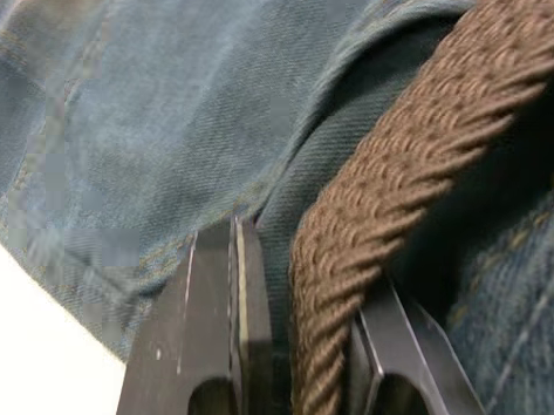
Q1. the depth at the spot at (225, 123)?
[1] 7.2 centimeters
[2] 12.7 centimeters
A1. 2

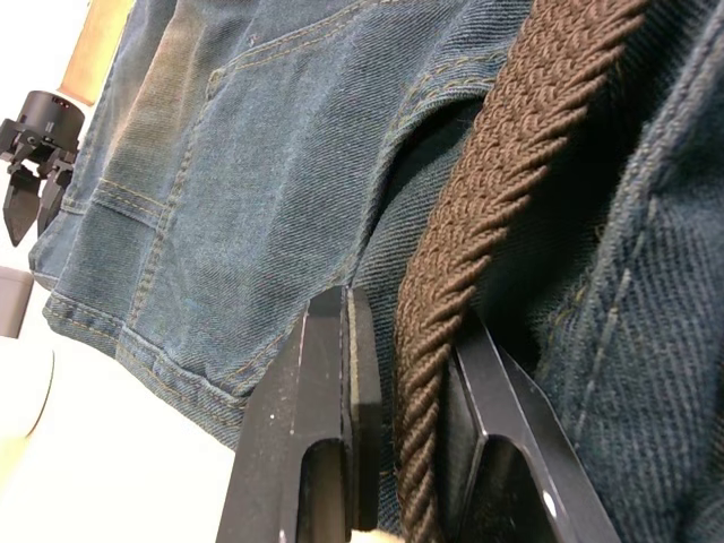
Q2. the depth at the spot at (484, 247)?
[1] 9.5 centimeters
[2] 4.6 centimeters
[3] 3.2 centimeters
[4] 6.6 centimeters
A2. 4

